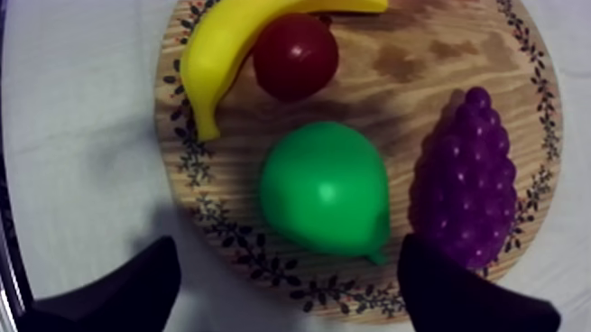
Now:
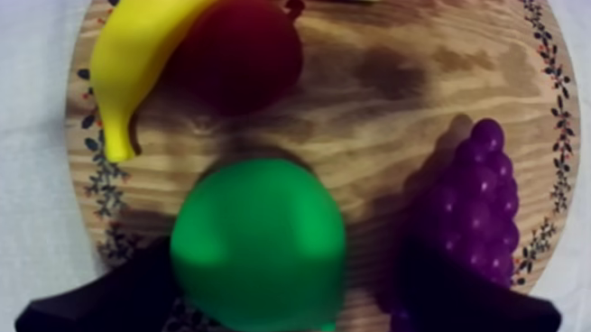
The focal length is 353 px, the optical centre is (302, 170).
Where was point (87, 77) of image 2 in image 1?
[172, 81]
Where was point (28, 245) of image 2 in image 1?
[118, 225]
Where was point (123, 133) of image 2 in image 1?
[211, 118]
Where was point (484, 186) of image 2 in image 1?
[479, 131]
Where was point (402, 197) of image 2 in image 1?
[422, 154]
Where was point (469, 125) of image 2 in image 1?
[463, 94]
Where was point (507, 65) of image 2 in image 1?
[488, 49]
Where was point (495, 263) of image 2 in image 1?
[499, 186]
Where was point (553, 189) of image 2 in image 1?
[543, 141]
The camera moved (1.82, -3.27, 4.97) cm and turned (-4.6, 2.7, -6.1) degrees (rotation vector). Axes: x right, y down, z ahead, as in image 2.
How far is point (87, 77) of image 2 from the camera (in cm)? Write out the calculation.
Same point in image 1: (172, 81)
Lens distortion: too large to triangulate
Depth by eye ~ 13.1 cm
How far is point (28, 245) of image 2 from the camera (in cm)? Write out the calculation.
Same point in image 1: (118, 225)
Lens distortion: too large to triangulate
Depth by eye ~ 13.7 cm
